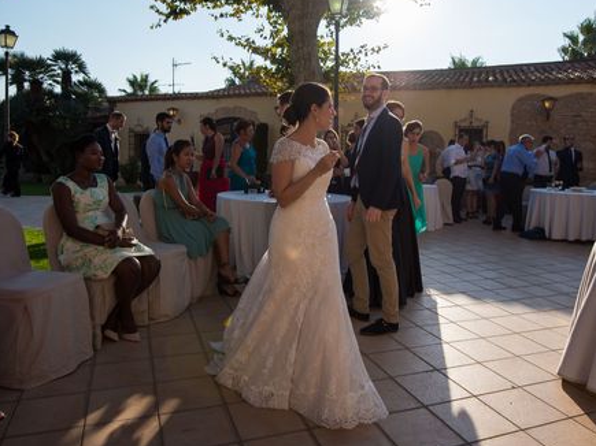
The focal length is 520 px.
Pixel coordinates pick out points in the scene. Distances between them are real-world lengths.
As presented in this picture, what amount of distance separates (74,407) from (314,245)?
1.58m

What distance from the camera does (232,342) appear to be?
3054 mm

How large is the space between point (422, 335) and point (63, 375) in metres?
2.55

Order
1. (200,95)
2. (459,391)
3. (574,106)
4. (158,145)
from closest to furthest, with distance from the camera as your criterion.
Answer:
(459,391) < (158,145) < (574,106) < (200,95)

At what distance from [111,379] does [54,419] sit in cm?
52

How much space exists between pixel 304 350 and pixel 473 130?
620 inches

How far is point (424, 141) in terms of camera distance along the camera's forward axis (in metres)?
17.7

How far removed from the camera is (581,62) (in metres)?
18.0

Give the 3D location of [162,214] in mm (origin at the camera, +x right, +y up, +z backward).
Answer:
(-1231, 81, -4750)

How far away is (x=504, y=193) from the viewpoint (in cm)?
976

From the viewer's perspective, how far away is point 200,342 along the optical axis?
3.87m

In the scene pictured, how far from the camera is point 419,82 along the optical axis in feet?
58.2

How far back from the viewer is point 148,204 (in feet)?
15.5

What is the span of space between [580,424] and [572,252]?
5.82 meters

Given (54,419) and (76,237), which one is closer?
(54,419)

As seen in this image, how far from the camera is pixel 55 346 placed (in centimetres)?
323

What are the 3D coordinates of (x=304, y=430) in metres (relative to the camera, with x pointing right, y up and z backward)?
(0.03, -1.04, -2.63)

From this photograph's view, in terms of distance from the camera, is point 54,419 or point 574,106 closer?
point 54,419

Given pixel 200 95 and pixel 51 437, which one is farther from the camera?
pixel 200 95

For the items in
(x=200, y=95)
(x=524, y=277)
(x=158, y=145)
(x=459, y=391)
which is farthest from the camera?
(x=200, y=95)

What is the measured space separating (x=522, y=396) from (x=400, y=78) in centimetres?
1753

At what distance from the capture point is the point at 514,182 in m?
9.62

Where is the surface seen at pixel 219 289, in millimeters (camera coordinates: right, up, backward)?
(-777, -661, -5216)
